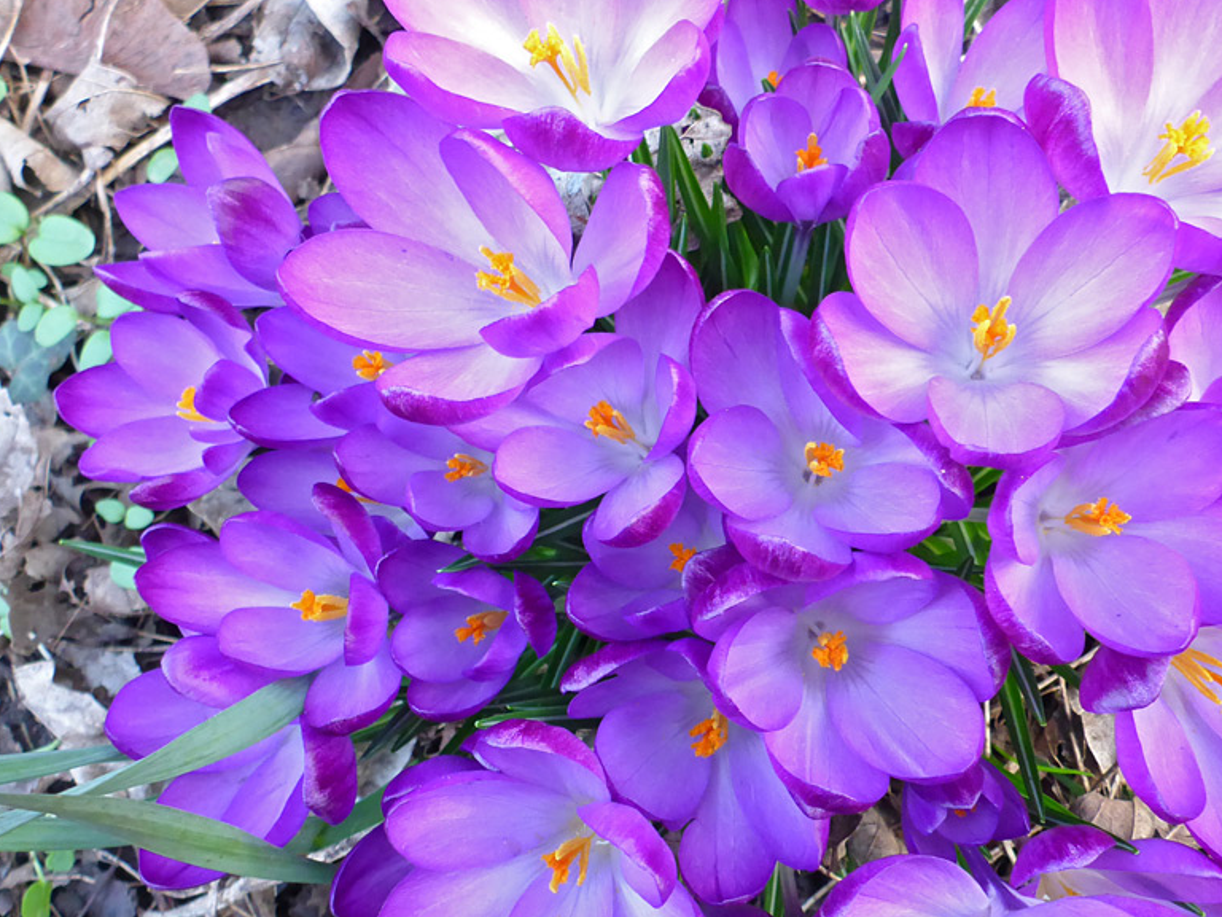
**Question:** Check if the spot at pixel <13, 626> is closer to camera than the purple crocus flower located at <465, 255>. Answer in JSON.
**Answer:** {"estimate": false}

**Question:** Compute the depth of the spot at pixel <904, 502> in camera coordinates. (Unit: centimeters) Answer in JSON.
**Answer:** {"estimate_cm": 17.9}

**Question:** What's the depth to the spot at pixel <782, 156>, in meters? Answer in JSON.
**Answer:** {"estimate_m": 0.208}

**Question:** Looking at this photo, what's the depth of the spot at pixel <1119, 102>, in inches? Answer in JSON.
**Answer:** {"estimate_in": 7.7}

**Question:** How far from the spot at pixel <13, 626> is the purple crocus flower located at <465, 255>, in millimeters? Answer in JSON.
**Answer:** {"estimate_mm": 183}

